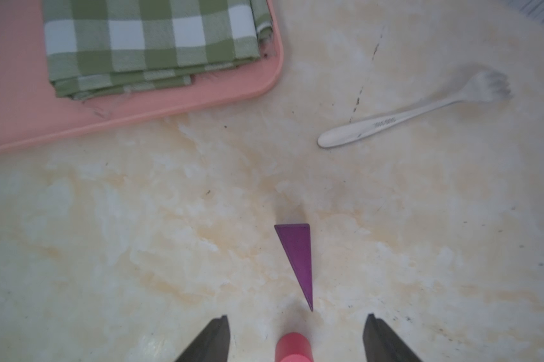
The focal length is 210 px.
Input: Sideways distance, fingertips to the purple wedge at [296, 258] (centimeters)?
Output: 0.4 cm right.
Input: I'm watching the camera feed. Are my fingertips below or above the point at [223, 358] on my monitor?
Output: Above.
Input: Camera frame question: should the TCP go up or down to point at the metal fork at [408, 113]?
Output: Up.
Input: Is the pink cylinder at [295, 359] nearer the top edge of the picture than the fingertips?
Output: No.
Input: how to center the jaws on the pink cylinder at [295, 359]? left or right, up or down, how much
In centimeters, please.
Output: 0.3 cm right, then 6.5 cm down.
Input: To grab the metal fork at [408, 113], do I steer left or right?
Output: Right.
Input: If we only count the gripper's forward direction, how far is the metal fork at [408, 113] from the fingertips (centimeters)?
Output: 14.2 cm.
